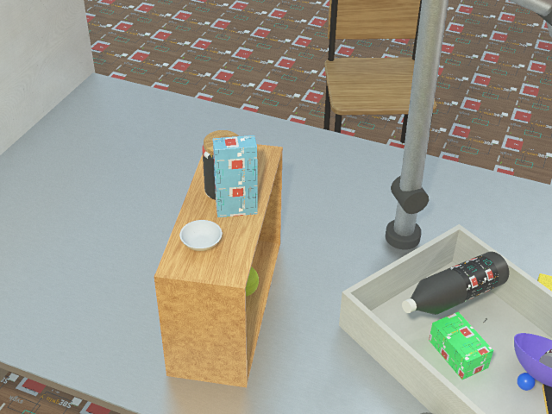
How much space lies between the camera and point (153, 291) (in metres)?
2.04

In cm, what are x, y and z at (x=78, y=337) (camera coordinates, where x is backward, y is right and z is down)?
(-192.0, -47.6, 31.4)

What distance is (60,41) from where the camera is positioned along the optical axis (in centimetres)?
260.0

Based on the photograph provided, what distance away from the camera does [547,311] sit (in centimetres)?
190.8

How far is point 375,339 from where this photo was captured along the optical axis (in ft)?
6.04

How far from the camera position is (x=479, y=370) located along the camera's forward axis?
6.060 ft

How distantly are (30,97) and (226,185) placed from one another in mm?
1102

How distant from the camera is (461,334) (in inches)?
72.92

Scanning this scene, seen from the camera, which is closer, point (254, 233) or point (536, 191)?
point (254, 233)

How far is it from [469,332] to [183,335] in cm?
66.4

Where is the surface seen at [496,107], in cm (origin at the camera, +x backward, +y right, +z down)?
(-413.0, 114.1, -51.6)

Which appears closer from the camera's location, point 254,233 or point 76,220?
point 254,233

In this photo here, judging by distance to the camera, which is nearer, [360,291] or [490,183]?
[360,291]

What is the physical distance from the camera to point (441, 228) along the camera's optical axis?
2229 mm

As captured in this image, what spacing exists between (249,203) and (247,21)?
3.24 metres

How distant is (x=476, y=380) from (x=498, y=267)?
0.28 meters

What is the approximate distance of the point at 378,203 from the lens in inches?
90.81
